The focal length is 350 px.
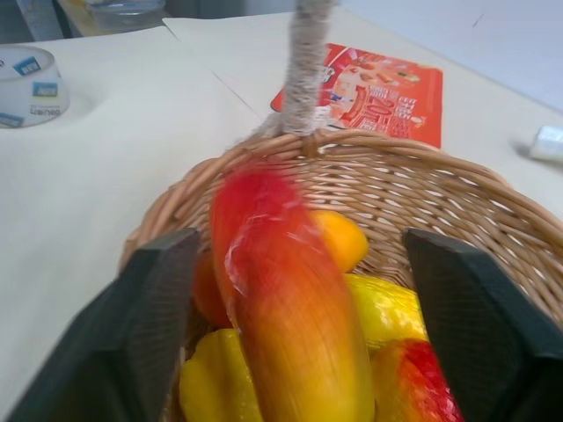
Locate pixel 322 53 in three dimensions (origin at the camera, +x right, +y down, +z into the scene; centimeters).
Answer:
(2.0, -7.0, 15.6)

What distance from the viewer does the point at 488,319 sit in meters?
0.07

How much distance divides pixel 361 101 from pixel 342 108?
1.43 inches

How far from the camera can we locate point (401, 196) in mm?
227

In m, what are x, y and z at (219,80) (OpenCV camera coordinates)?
(-0.078, -0.175, 0.471)

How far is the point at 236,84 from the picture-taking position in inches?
18.30

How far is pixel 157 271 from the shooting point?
0.234 ft

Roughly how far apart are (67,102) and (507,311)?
44.5cm

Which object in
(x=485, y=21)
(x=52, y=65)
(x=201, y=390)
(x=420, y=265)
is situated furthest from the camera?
(x=485, y=21)

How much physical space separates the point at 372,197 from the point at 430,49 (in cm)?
53.2

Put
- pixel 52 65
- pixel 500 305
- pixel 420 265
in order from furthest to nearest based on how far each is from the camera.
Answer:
pixel 52 65 → pixel 420 265 → pixel 500 305

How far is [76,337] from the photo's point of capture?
6.0cm

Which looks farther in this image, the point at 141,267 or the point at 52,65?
the point at 52,65

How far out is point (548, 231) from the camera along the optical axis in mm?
170

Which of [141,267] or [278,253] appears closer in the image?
[141,267]

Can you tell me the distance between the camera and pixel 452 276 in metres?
0.08

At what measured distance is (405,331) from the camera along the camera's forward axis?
0.528 feet

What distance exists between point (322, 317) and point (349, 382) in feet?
0.07

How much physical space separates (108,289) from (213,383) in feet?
0.30

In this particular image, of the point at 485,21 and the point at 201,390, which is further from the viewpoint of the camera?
the point at 485,21

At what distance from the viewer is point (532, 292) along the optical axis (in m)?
0.18

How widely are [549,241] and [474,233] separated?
0.04 m

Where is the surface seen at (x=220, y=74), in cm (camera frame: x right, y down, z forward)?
(-7.9, -18.9, 48.5)
